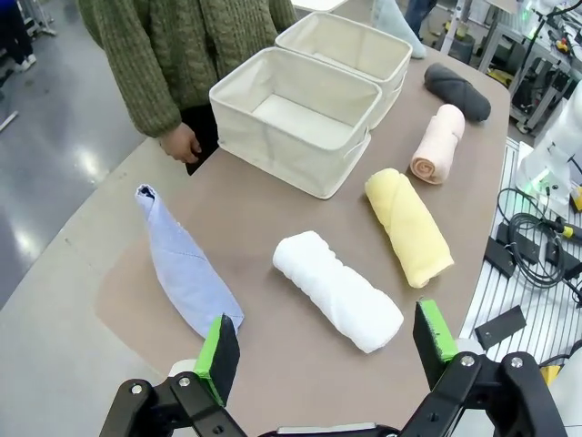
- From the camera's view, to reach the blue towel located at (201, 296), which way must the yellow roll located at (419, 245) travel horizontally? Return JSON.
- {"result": "left"}
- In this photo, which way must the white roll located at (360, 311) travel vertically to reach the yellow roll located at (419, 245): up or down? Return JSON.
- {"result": "up"}
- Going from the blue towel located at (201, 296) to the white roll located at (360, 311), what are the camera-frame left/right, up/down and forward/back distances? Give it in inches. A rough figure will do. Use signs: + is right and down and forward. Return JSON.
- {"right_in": 9, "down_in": 1, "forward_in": 0}
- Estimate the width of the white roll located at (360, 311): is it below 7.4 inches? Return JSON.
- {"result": true}
